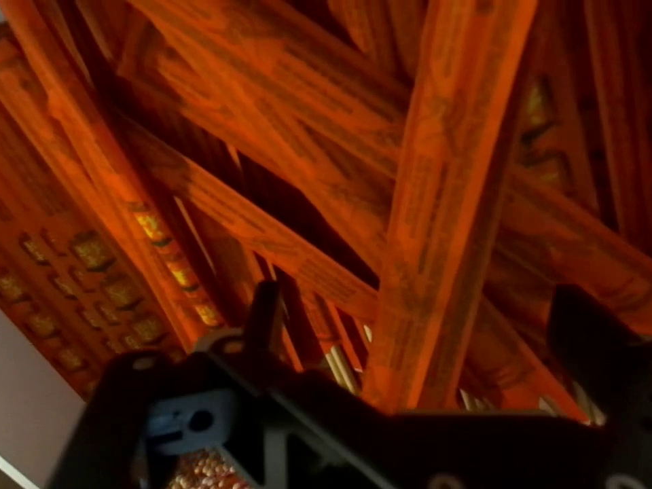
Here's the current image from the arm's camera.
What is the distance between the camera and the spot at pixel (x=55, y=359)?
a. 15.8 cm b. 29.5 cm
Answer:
b. 29.5 cm
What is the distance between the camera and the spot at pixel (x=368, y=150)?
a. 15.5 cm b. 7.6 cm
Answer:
a. 15.5 cm
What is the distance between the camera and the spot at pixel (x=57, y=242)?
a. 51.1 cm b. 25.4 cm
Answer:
b. 25.4 cm
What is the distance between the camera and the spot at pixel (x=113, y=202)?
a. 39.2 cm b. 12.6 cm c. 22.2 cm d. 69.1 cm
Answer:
c. 22.2 cm
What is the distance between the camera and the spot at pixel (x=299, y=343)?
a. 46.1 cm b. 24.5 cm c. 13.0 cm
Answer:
b. 24.5 cm
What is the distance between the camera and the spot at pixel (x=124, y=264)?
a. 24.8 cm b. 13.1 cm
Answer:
a. 24.8 cm
